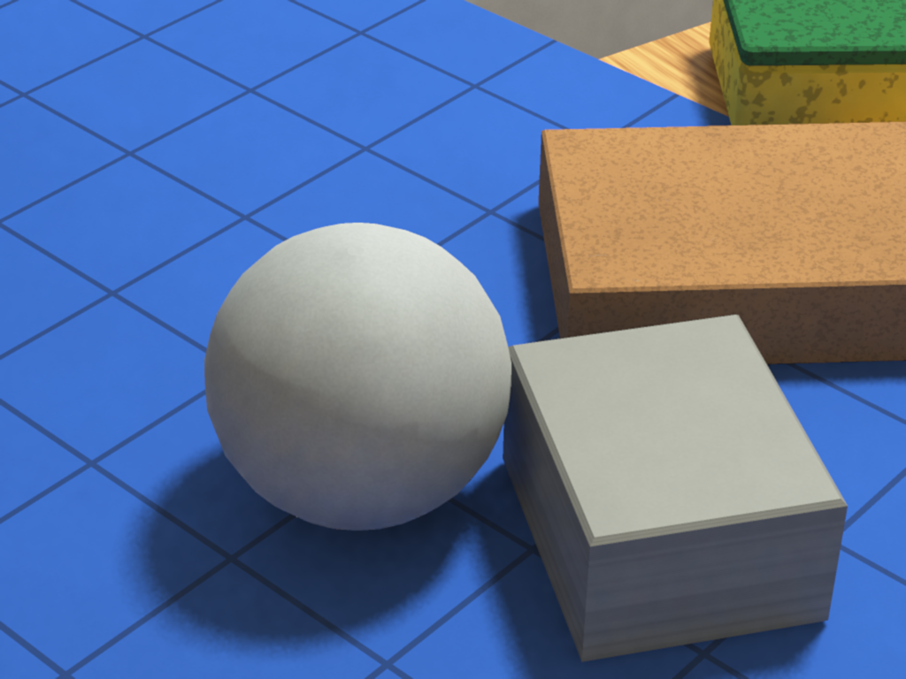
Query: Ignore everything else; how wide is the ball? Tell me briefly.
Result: To fit around the ball, the fingers should spread 0.065 m.
